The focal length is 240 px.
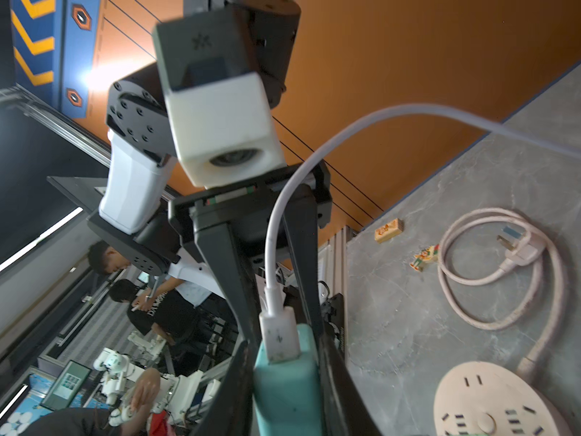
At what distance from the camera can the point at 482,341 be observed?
11.60 inches

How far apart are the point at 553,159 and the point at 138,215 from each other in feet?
1.844

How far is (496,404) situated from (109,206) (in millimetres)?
468

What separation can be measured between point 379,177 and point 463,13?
1.039ft

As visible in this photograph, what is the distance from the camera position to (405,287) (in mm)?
426

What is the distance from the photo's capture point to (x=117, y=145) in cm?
23.7

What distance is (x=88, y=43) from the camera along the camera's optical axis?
1.741 feet

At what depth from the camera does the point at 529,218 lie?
322 mm

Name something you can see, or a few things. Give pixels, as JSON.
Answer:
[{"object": "white cable", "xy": [270, 242]}]

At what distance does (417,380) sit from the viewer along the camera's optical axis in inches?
13.02

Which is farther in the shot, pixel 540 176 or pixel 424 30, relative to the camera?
pixel 424 30

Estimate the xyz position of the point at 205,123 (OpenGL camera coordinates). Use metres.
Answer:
(-0.024, 0.025, -0.069)

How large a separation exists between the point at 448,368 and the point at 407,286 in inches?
5.21

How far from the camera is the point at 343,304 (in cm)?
53.5

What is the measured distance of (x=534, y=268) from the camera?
11.03 inches

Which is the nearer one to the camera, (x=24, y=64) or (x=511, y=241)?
(x=511, y=241)

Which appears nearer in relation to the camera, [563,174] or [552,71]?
[563,174]

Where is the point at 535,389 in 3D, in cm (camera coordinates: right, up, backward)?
(23.2, -15.1, -24.0)
